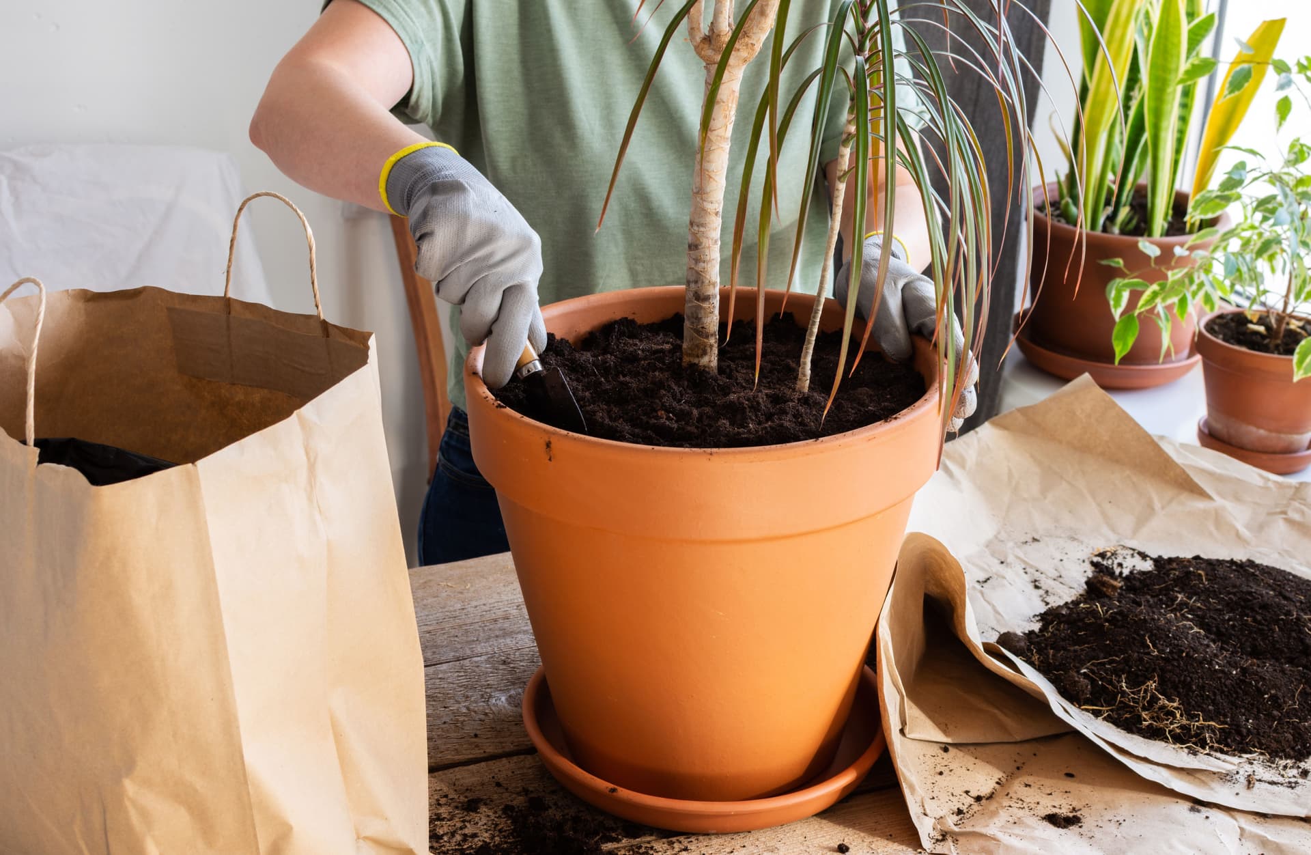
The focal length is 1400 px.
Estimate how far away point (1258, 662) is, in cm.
109.5
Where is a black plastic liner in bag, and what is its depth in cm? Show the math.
Position in the image: (98, 460)
Edges: (37, 449), (176, 464)
Size in pixels = √((176 − 37)² + (464 − 449)²) = 140 px
True size ≈ 9.0 cm
Distance = focal length × true size / size in pixels = 1400 × 9.0 / 140 = 90.0 cm
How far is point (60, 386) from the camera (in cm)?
96.7
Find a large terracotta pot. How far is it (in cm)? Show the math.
Position in the image: (702, 575)
Edges: (595, 296), (780, 791)
Size in pixels = √((780 − 595)² + (791 − 296)²) = 528 px
True size ≈ 34.5 cm
Distance = focal length × true size / size in pixels = 1400 × 34.5 / 528 = 91.5 cm
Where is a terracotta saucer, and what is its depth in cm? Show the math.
Position in the image: (712, 812)
Edges: (547, 767), (867, 772)
Size in pixels = √((867 − 547)² + (772 − 767)²) = 320 px
True size ≈ 22.1 cm
Distance = focal length × true size / size in pixels = 1400 × 22.1 / 320 = 96.7 cm
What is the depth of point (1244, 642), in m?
1.12
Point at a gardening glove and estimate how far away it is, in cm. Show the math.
Position in the image: (471, 250)
Edges: (413, 146), (521, 353)
Size in pixels = √((521 − 413)² + (353 − 146)²) = 233 px
True size ≈ 17.1 cm
Distance = focal length × true size / size in pixels = 1400 × 17.1 / 233 = 102.7 cm
